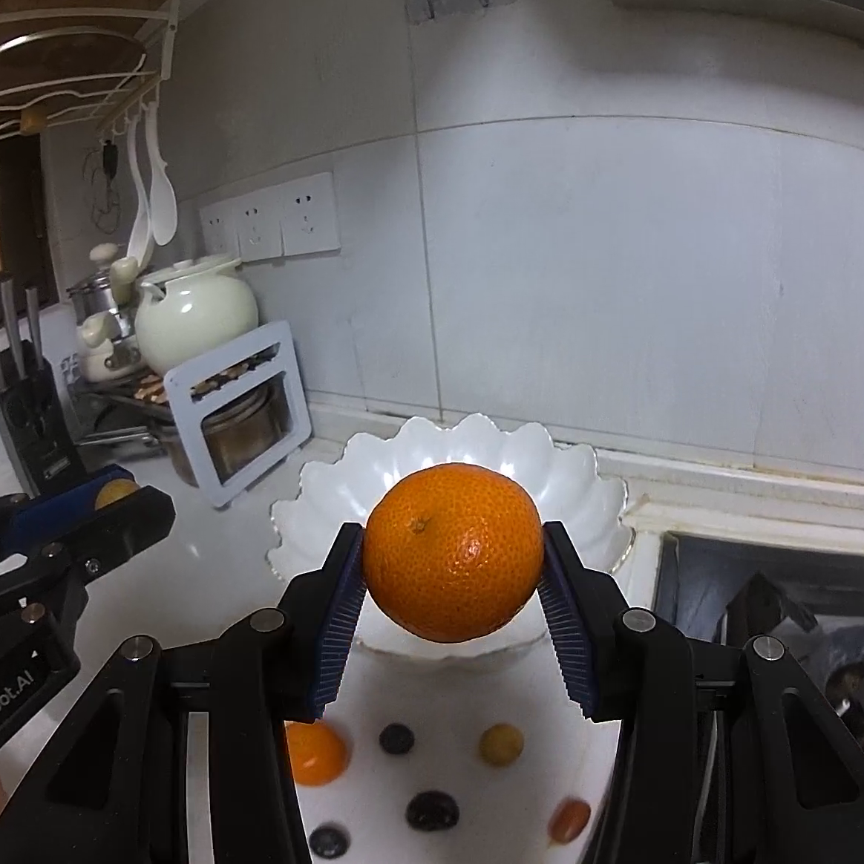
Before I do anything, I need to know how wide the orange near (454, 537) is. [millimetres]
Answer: ~43 mm
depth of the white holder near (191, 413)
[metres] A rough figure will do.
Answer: ~0.41 m
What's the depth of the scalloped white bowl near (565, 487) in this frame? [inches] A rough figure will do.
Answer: ~16 in
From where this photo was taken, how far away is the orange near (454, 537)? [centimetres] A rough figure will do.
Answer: ~10 cm
